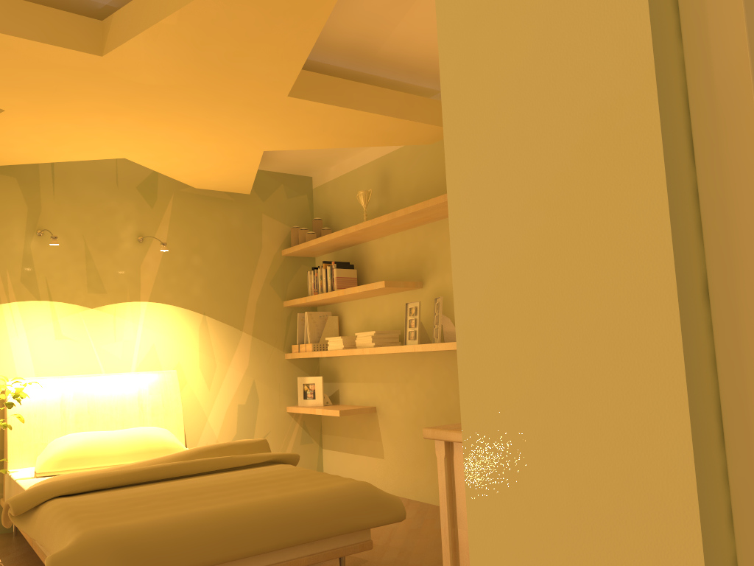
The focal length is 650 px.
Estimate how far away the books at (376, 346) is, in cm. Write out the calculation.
Edge pixels: (356, 346), (399, 344)
Physical span ≈ 28.2 cm
Span in the image = √((399 - 356)² + (346 - 344)²) = 43 px
Depth = focal length × physical span / span in the image = 650 × 28.2 / 43 = 426.3 cm
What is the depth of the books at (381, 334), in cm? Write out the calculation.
Edge pixels: (355, 334), (402, 333)
Physical span ≈ 30.8 cm
Span in the image = √((402 - 355)² + (334 - 333)²) = 47 px
Depth = focal length × physical span / span in the image = 650 × 30.8 / 47 = 426.0 cm
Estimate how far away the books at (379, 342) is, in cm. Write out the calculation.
Edge pixels: (355, 343), (402, 342)
Physical span ≈ 30.1 cm
Span in the image = √((402 - 355)² + (343 - 342)²) = 47 px
Depth = focal length × physical span / span in the image = 650 × 30.1 / 47 = 416.3 cm
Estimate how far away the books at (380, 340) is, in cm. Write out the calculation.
Edge pixels: (356, 340), (399, 339)
Physical span ≈ 28.4 cm
Span in the image = √((399 - 356)² + (340 - 339)²) = 43 px
Depth = focal length × physical span / span in the image = 650 × 28.4 / 43 = 429.3 cm
